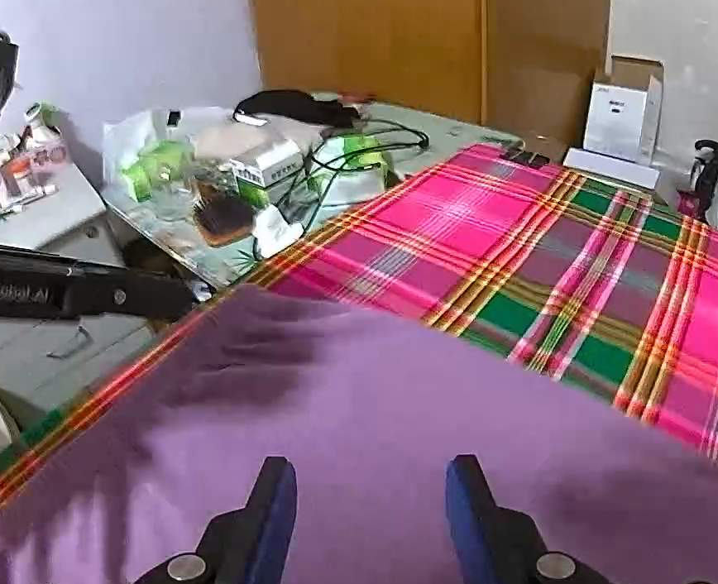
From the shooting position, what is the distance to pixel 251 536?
0.082 m

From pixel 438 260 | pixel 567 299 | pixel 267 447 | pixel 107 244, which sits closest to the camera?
pixel 267 447

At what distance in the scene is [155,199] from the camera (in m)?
0.809

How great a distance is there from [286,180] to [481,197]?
344mm

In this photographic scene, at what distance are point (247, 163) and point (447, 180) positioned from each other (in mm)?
337

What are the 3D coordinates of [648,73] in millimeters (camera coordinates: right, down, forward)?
(714, -565, 1036)

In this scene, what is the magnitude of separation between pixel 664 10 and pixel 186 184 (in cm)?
117.4

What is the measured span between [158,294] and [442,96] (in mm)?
905

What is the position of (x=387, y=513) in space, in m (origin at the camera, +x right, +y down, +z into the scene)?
(0.013, 0.105, 0.225)

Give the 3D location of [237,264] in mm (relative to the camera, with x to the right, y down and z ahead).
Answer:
(-157, -37, 646)

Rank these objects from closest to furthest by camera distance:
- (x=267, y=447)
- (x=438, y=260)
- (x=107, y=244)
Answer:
1. (x=267, y=447)
2. (x=438, y=260)
3. (x=107, y=244)

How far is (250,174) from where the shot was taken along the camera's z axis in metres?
0.721

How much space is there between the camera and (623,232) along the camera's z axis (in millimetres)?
413

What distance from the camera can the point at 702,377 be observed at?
0.913 feet

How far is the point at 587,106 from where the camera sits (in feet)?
3.940

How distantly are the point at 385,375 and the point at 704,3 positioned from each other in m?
1.238

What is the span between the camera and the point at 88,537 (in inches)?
8.75

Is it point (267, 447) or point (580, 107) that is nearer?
point (267, 447)

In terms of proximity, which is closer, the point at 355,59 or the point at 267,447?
the point at 267,447

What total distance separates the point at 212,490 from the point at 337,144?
635mm

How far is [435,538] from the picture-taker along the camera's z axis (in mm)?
211

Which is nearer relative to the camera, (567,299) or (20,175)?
(567,299)

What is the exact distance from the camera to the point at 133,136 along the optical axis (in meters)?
0.811
